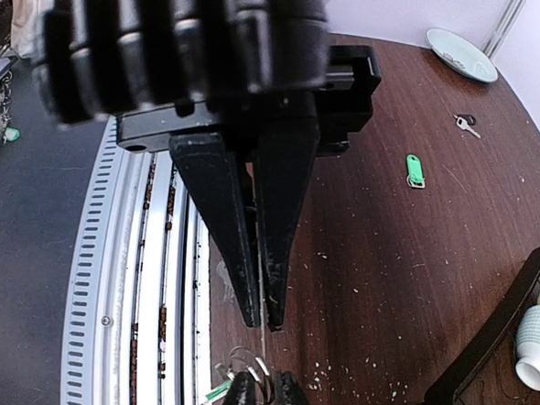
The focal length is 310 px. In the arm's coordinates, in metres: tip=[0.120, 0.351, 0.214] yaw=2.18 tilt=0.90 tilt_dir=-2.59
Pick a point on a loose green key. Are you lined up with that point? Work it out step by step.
Loose green key: pixel (414, 170)
Where the gripper would land, going straight down: (249, 376)
Error right in the picture ≈ 0.227 m
Error up in the picture ≈ 0.244 m
Picture right, in the arm's axes = (cos(yaw), sin(yaw)) = (cos(2.18), sin(2.18)) = (-0.572, 0.820)
Picture up, in the arm's axes = (-sin(yaw), cos(yaw)) = (-0.820, -0.572)
Move = error right * picture right + error up * picture up = 0.227 * (-0.572, 0.820) + 0.244 * (-0.820, -0.572) = (-0.330, 0.047) m
Target = tip + move = (0.120, 0.351) + (-0.330, 0.047) = (-0.210, 0.398) m
Distance to move = sqrt((-0.330)^2 + 0.047^2) = 0.333 m
Lined up (within 0.02 m)? 0.333 >= 0.02, so no
